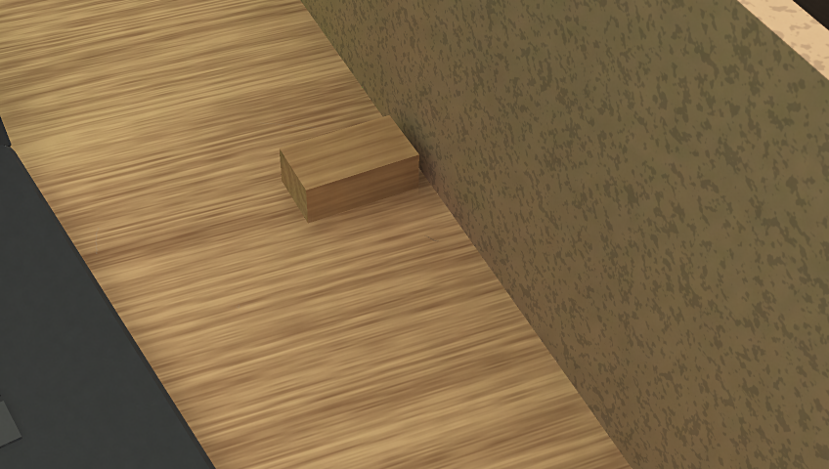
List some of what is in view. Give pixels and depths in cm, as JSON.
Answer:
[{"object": "block", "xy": [349, 168], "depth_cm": 45.3}]

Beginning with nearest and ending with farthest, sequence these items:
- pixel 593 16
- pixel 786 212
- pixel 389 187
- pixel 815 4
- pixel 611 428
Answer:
pixel 786 212 → pixel 593 16 → pixel 611 428 → pixel 815 4 → pixel 389 187

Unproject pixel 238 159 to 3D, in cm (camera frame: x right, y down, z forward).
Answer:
(-6.9, -2.9, 48.1)

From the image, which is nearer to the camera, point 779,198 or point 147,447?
point 779,198

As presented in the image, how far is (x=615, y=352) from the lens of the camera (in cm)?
36.8

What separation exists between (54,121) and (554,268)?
0.735 ft

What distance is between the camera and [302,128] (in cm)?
49.5

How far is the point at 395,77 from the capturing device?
0.474 metres

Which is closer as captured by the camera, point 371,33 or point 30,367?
point 30,367

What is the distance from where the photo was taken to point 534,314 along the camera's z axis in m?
0.416

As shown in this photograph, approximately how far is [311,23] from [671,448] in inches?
10.84

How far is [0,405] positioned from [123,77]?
0.182m

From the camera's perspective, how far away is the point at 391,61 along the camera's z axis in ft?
1.550

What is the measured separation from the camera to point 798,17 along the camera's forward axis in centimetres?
25.9

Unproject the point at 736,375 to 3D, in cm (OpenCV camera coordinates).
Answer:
(8.0, 3.5, 30.8)

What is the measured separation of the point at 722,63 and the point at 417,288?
0.182 meters

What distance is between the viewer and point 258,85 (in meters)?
0.515

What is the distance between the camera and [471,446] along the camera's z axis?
0.386m
